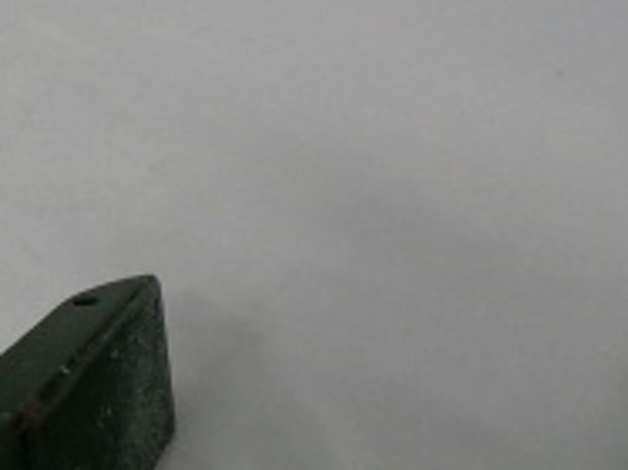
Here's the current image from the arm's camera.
### In terms of depth, which comes first from the camera: pixel x=565, y=48 or pixel x=592, y=451?
It looks like pixel x=592, y=451 is nearer.

### In terms of depth, which comes first from the camera: pixel x=542, y=283 or pixel x=75, y=142?
It looks like pixel x=542, y=283 is nearer.

### In terms of depth, which comes first from the camera: pixel x=115, y=327 or pixel x=465, y=219?
It looks like pixel x=115, y=327 is nearer.

